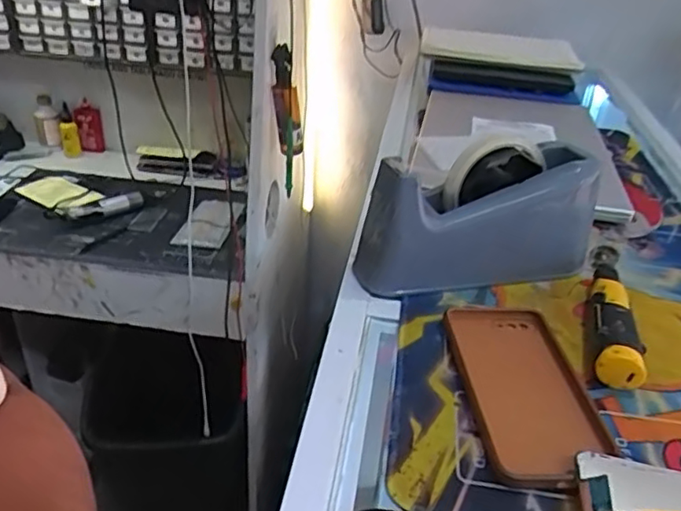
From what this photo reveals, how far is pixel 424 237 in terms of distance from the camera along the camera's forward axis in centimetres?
48.4

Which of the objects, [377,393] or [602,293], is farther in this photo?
[602,293]

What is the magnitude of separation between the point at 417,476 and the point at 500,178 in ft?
0.836

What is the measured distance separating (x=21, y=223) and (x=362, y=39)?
70.1 centimetres

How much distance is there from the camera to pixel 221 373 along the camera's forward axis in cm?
109.0

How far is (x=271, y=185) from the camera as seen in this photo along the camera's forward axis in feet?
3.389

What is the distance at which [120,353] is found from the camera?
1082 millimetres

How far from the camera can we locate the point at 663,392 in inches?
16.43

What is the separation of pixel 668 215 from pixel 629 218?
6.6 centimetres

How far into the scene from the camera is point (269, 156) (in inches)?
39.31

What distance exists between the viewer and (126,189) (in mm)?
1202

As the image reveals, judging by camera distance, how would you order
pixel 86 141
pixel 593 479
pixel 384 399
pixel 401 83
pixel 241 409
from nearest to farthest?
1. pixel 593 479
2. pixel 384 399
3. pixel 401 83
4. pixel 241 409
5. pixel 86 141

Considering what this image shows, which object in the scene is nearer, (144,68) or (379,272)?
(379,272)

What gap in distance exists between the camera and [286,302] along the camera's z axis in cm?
131.2

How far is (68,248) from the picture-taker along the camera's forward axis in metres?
1.038

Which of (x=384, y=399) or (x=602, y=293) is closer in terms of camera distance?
(x=384, y=399)

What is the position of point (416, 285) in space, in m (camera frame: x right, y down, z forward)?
(0.061, 0.024, 0.497)

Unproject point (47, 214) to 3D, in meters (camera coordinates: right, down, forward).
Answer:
(-0.521, -0.073, 1.108)

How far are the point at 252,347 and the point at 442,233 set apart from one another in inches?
26.20

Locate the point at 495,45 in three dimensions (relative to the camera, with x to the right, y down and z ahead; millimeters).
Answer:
(253, -342, 1015)

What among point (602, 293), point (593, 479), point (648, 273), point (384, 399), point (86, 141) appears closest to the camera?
point (593, 479)

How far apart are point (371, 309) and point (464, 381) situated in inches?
4.12

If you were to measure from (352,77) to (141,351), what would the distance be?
642 millimetres
